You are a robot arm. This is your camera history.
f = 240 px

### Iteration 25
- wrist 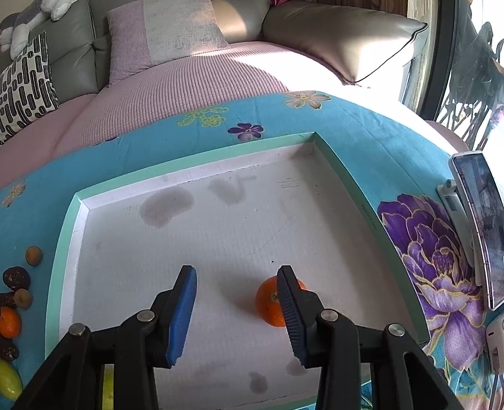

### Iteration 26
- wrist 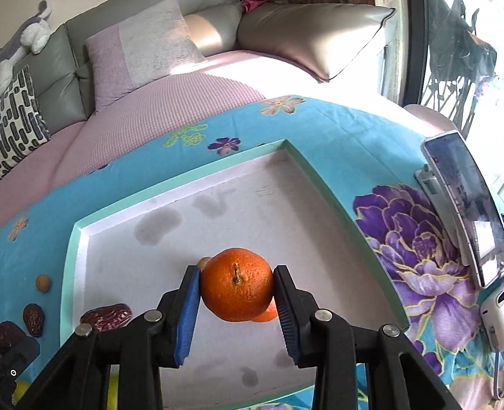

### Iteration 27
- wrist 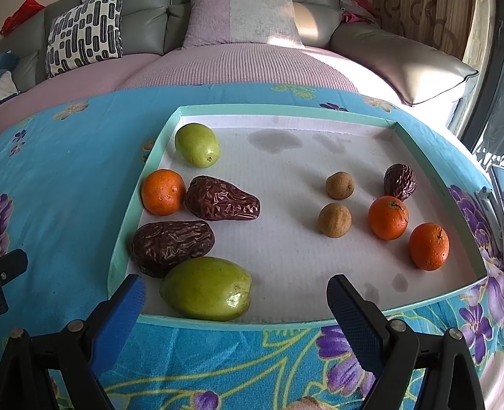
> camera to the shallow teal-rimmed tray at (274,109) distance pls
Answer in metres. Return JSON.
{"estimate_m": 0.261}
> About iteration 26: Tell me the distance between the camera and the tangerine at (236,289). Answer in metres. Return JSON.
{"estimate_m": 0.104}
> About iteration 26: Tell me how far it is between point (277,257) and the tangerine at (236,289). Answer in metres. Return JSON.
{"estimate_m": 0.107}
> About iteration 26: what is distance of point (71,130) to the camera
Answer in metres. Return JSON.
{"estimate_m": 0.699}
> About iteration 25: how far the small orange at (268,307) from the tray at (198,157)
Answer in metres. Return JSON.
{"estimate_m": 0.168}
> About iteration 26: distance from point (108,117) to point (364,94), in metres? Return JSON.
{"estimate_m": 0.637}
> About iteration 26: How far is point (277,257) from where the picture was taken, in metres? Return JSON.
{"estimate_m": 0.206}
